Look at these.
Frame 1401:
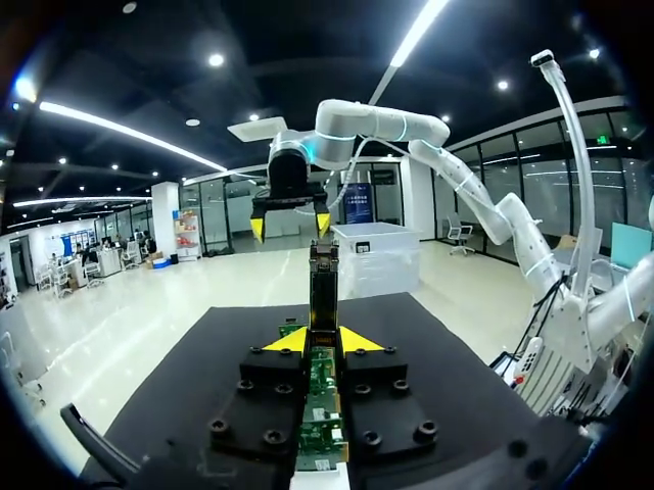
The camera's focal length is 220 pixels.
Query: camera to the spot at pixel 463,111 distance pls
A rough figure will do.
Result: About 8 feet
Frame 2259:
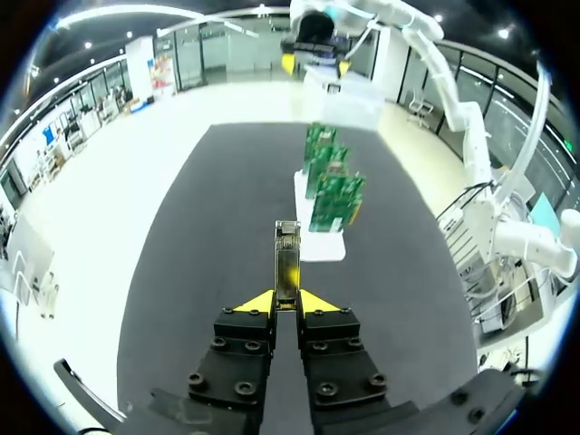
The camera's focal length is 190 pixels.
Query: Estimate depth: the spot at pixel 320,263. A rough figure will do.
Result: About 1 foot
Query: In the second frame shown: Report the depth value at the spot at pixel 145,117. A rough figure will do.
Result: About 10 feet
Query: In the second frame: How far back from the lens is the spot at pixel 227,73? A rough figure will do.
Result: About 13 feet
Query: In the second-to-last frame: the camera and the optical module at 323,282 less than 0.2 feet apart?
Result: No
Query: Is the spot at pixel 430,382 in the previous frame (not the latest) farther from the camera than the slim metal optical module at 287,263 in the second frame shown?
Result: Yes
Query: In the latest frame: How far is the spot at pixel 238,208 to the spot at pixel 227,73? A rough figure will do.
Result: About 19 feet
